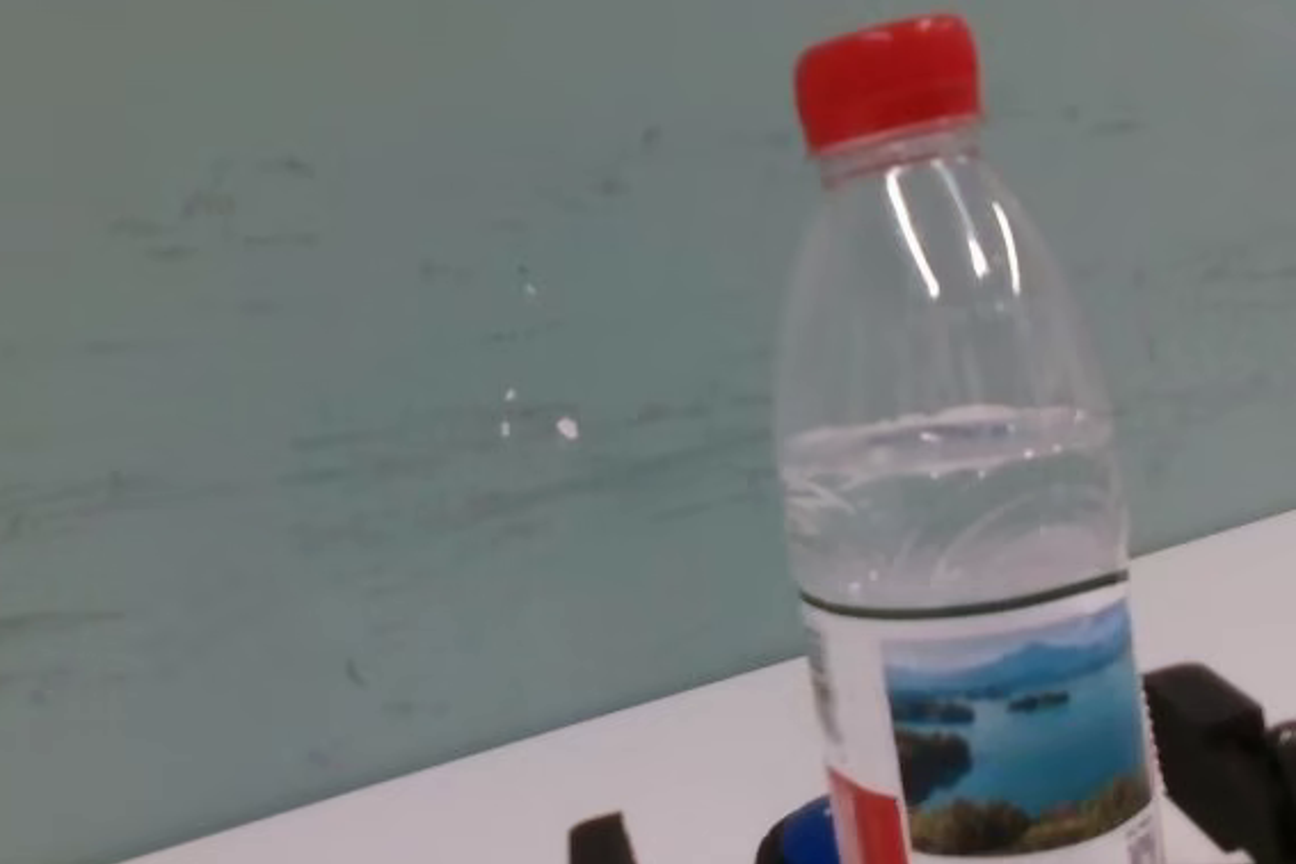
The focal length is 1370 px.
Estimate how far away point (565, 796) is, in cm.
50.8
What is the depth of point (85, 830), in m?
0.515
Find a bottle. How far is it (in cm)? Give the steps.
Location: (954, 485)
Edge pixels: (785, 497), (1113, 447)
Size in the image = √((1113 - 785)² + (497 - 447)²) = 332 px
True size ≈ 5.9 cm
Distance = focal length × true size / size in the image = 1370 × 5.9 / 332 = 24.3 cm
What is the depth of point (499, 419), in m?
0.547
